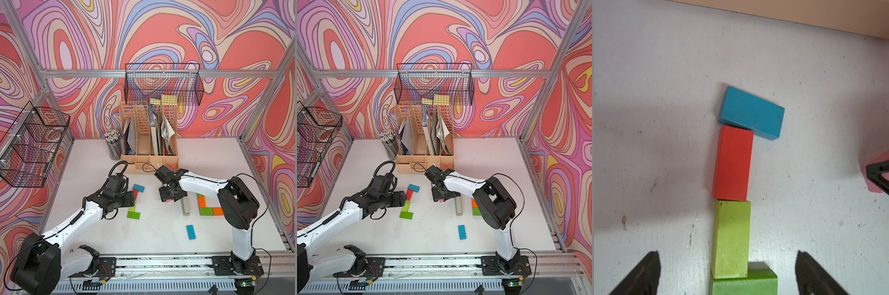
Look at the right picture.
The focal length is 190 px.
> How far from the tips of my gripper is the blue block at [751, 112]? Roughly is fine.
approximately 12 centimeters
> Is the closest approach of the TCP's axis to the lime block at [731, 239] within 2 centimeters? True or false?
false
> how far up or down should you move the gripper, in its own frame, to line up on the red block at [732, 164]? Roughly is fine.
1 centimeter up
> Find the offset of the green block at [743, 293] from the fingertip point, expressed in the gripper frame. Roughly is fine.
1 centimeter right; 8 centimeters down; 3 centimeters forward
